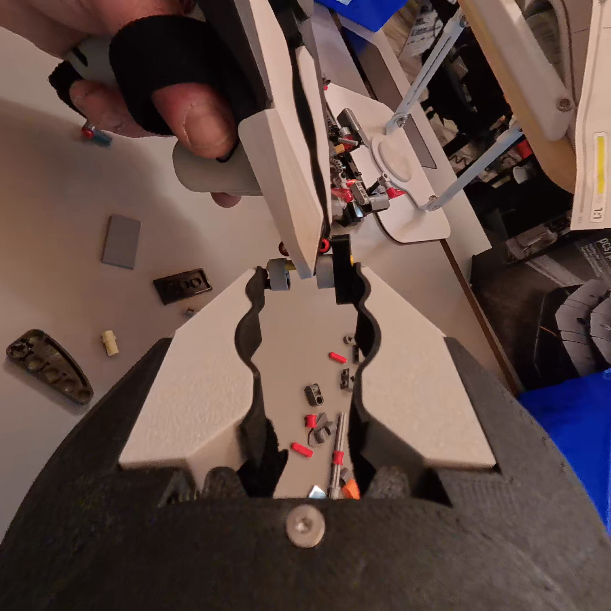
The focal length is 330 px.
**Question:** What is the distance between the spot at pixel column 577, row 129 and the spot at pixel column 229, row 141, measured point to point (centimetres)?
**Answer:** 25.5

**Question:** How far into the scene is the spot at pixel column 229, row 141, counting from the camera (centimetres)?
**Answer:** 12.1

**Question:** In three-dimensional space, how far apart are the spot at pixel column 487, row 228 and the spot at pixel column 361, row 0 (centimetres)?
**Answer:** 87.1

**Question:** depth from camera for the spot at pixel column 487, row 228
(in centimetres)
**Answer:** 114.1

**Question:** Find the distance between the spot at pixel column 322, row 102 and the spot at pixel column 285, row 542. (in centimetres)
**Answer:** 17.3

**Question:** Could you estimate how far the spot at pixel column 322, row 102 is from the camera (centimetres)?
**Answer:** 15.8

